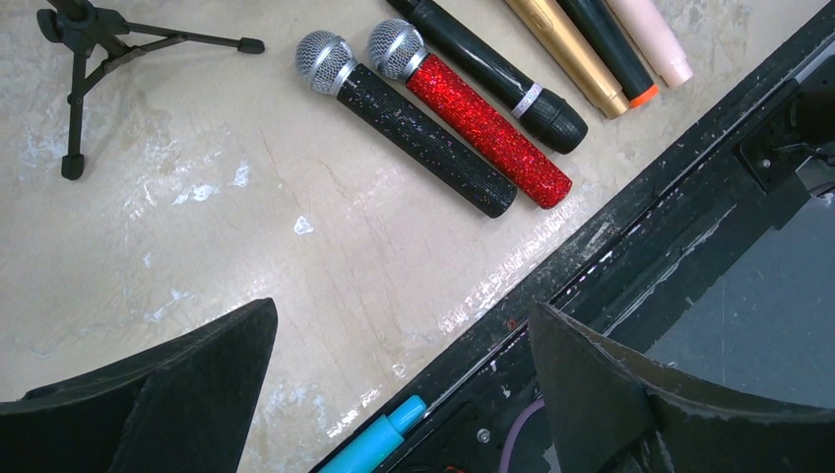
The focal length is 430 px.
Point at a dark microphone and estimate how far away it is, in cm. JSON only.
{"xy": [332, 71], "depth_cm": 35.5}
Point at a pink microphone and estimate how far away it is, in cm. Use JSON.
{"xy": [636, 25], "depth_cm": 43.7}
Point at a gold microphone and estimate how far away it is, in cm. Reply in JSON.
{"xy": [546, 20], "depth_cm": 41.3}
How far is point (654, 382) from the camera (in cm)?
7.8
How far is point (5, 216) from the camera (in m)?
0.34
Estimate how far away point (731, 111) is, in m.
0.49
